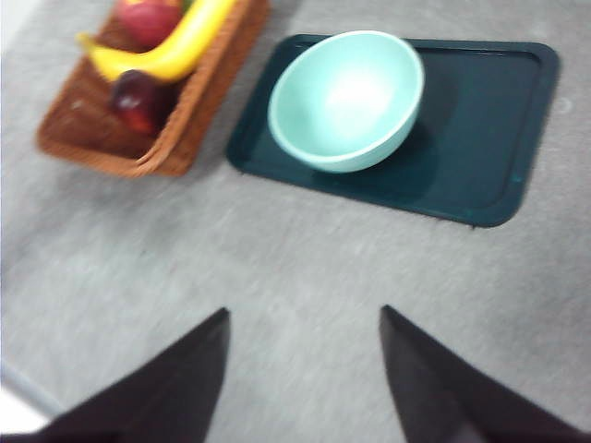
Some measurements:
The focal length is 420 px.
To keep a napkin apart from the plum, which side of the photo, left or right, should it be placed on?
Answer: Right
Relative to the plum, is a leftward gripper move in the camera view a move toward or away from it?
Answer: Toward
